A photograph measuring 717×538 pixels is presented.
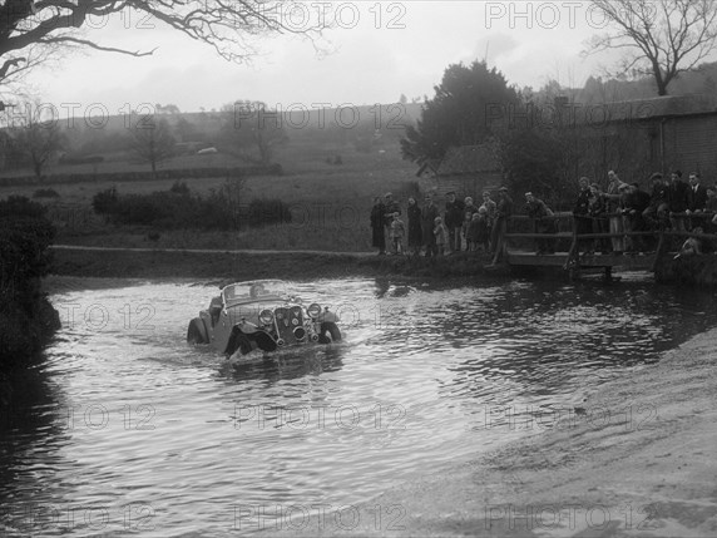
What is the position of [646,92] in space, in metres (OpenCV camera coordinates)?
(21.39, -13.14, 78.71)

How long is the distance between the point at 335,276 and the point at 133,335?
11.2 meters

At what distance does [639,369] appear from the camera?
51.6ft

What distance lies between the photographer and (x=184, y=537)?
9662 millimetres

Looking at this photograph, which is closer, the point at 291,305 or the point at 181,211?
the point at 291,305

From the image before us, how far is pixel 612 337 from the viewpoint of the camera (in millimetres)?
19271

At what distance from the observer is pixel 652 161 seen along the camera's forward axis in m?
42.7

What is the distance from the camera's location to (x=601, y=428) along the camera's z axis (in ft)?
38.6

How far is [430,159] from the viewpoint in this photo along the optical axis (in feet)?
218

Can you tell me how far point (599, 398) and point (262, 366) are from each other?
22.3 feet

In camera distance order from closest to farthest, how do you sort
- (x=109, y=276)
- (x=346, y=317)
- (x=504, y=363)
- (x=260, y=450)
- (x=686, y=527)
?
(x=686, y=527) → (x=260, y=450) → (x=504, y=363) → (x=346, y=317) → (x=109, y=276)

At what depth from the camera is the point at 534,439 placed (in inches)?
467

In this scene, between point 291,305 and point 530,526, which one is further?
point 291,305

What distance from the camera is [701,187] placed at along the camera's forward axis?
25791mm

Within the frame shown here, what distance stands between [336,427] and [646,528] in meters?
6.12

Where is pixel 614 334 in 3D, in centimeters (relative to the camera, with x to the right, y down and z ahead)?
(477, 121, 1971)

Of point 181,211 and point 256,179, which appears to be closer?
point 181,211

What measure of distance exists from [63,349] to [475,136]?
36.6m

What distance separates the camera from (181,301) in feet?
104

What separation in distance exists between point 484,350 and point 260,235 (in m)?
29.5

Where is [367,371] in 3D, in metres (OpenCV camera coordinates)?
(0.16, 1.71, 17.61)

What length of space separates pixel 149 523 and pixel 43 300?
17341 mm

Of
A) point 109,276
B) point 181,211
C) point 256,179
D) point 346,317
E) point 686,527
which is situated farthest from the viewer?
point 256,179
